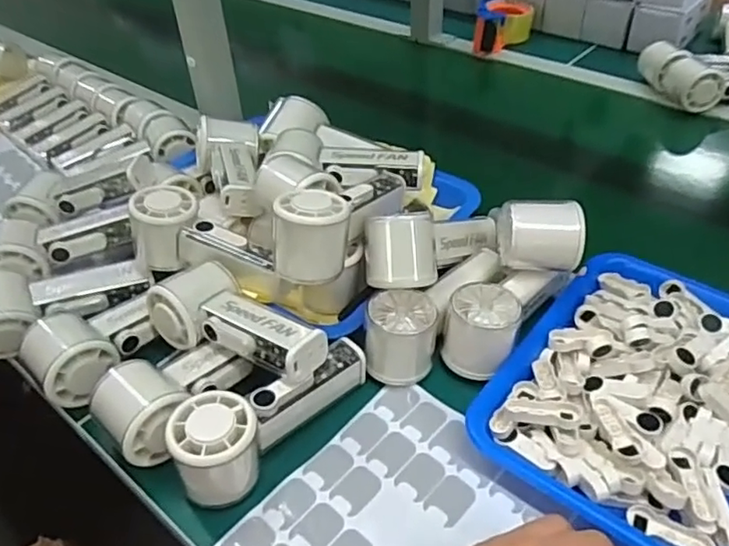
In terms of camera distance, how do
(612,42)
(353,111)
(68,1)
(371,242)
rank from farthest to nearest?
1. (68,1)
2. (353,111)
3. (612,42)
4. (371,242)

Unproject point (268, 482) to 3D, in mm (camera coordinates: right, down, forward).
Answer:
(-68, 148, 418)

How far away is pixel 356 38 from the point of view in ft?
5.014

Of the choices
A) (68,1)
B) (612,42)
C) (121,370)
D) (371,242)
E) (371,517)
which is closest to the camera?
(371,517)

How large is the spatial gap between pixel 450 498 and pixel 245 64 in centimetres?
155.0

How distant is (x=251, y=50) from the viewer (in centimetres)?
167.3

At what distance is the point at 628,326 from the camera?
1.522 ft

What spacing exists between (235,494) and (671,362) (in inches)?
13.00

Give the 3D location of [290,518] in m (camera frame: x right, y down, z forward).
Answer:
(-0.050, 0.164, 0.396)

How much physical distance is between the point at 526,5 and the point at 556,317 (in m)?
0.708

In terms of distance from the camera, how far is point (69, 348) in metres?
0.449

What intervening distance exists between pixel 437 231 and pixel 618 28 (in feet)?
2.170

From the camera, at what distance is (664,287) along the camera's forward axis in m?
0.506

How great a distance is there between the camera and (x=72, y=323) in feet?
1.588

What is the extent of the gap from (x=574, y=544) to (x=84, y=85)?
82.7 centimetres

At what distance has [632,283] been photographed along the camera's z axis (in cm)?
50.8

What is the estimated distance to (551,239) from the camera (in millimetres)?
465

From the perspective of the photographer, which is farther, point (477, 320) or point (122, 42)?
point (122, 42)

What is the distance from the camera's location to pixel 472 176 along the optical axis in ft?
3.516

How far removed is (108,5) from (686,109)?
1867 mm

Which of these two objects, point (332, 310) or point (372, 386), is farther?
point (332, 310)

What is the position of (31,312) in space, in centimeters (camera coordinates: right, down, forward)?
(-27.7, 3.3, 49.2)

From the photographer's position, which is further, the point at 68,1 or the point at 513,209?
the point at 68,1
